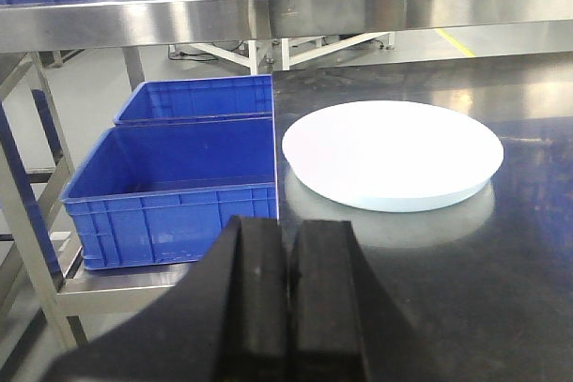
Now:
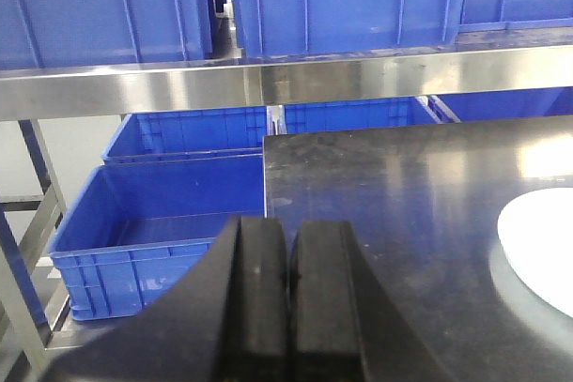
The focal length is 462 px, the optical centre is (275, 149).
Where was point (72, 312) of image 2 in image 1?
[84, 261]
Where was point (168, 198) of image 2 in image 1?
[178, 161]
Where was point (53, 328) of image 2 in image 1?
[65, 276]
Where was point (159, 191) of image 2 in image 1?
[169, 154]
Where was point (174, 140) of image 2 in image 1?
[184, 112]
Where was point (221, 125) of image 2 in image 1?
[230, 97]
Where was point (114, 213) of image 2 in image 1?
[125, 175]
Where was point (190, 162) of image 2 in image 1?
[199, 125]
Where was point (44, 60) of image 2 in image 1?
out of view
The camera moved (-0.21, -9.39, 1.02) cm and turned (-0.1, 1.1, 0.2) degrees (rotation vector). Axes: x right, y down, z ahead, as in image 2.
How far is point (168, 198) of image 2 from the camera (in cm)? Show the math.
Same point in image 1: (178, 161)
Lens distortion: small
Corrected for the turn = (178, 161) rotated by (0.1, -1.1, -0.2) degrees = (169, 161)
Disparity in y = 161 − 198 = -37 px
Pixels from centre = 161 − 149 = 12 px
Depth = (focal length × move down − pixels from centre × move ahead) ÷ disparity = (462 × (-9.39) − 12 × 1.02) ÷ (-37) = (-4338.18 − 12.24) ÷ (-37) = -4350.42 ÷ (-37) = 117.6 cm
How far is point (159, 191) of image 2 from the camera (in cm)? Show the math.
Same point in image 1: (169, 154)
Lens distortion: small
Corrected for the turn = (169, 154) rotated by (0.1, -1.1, -0.2) degrees = (160, 154)
Disparity in y = 154 − 191 = -37 px
Pixels from centre = 154 − 149 = 5 px
Depth = (focal length × move down − pixels from centre × move ahead) ÷ disparity = (462 × (-9.39) − 5 × 1.02) ÷ (-37) = (-4338.18 − 5.1) ÷ (-37) = -4343.28 ÷ (-37) = 117.4 cm
